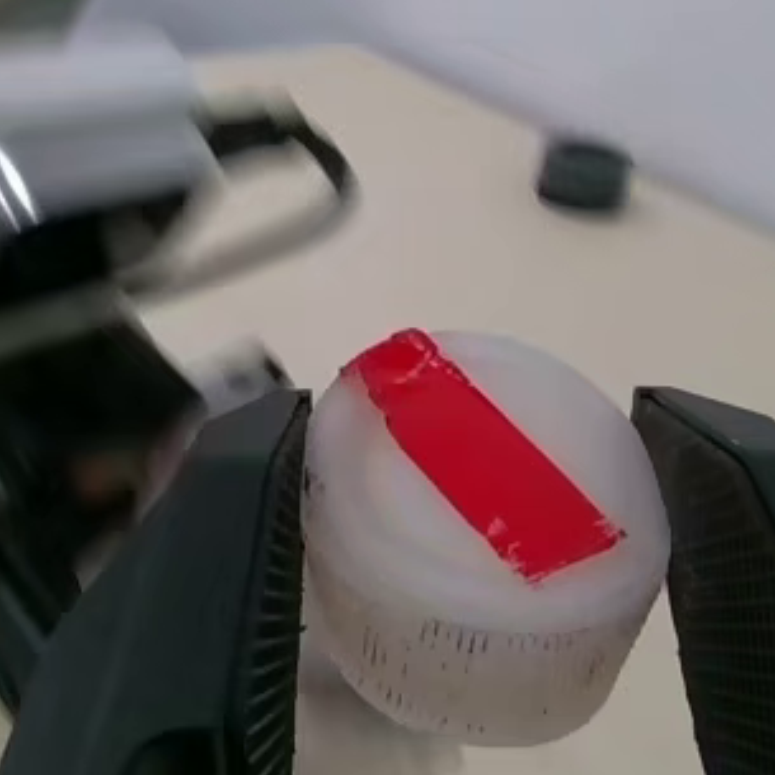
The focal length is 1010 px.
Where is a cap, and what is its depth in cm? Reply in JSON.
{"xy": [478, 532], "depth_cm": 8.4}
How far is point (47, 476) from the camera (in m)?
0.208
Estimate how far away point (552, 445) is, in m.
0.090
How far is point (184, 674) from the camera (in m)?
0.061
